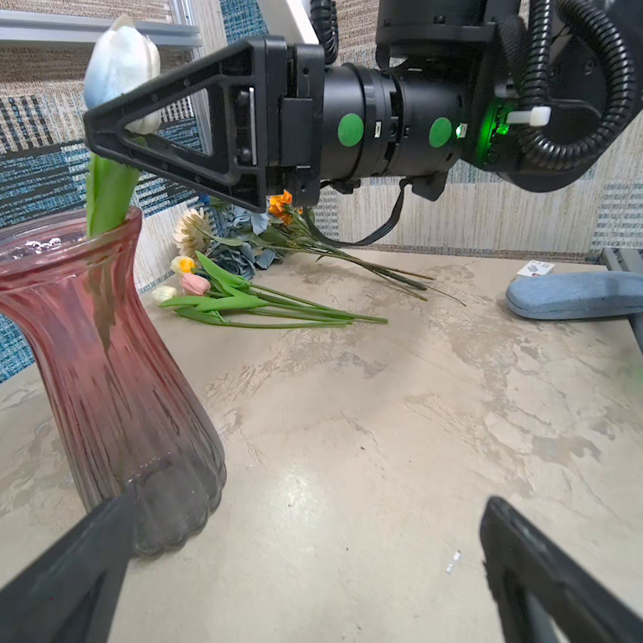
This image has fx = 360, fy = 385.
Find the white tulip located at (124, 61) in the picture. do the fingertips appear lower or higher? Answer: lower
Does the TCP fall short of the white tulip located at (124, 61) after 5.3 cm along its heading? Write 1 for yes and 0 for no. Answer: 1
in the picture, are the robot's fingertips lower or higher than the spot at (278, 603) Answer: higher
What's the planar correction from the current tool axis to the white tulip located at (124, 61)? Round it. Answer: left: 0.07 m, up: 0.11 m
